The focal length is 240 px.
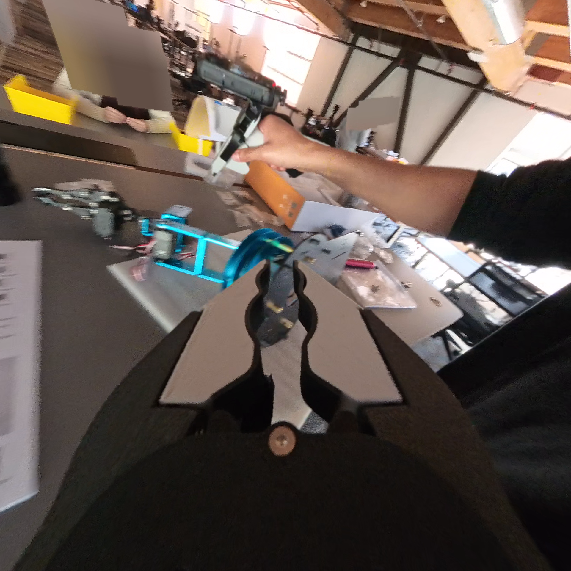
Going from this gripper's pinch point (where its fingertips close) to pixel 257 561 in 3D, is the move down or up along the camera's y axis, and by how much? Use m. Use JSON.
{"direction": "down", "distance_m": 0.057}

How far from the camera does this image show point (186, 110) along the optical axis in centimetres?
458.3

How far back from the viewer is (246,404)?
0.07 meters

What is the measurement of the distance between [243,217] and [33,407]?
454 millimetres

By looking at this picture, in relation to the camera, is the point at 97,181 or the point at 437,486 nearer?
the point at 437,486

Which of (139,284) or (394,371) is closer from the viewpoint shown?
(394,371)

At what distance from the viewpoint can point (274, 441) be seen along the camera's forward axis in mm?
52

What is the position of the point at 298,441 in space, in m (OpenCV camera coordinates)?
(0.003, 0.034, 0.052)

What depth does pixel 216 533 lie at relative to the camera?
0.130 feet

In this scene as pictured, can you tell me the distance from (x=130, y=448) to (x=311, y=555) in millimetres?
42

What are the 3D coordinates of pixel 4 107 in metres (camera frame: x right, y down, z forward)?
(-1.328, -0.840, 1.133)

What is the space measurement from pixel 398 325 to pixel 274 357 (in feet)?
1.02

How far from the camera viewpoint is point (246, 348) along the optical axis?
0.257 ft

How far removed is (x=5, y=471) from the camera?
0.549 ft

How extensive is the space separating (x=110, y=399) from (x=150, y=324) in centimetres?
25.3

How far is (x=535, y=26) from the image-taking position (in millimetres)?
3225

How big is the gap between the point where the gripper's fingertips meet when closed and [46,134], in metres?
0.65

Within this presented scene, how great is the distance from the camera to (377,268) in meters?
0.66

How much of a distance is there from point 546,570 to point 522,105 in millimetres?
7197

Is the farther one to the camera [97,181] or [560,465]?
[97,181]

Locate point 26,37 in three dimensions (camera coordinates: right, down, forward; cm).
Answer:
(-448.0, -428.5, 413.6)

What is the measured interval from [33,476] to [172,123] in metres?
2.06

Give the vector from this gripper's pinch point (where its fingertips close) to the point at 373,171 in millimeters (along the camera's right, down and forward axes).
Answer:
(142, -170, 234)

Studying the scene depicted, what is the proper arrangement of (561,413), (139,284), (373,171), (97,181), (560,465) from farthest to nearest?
(97,181), (373,171), (139,284), (561,413), (560,465)

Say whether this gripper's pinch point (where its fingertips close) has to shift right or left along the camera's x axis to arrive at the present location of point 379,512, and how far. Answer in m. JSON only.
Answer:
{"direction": "right", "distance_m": 0.016}

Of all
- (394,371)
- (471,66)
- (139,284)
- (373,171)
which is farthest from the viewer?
(471,66)

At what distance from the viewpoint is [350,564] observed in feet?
0.12
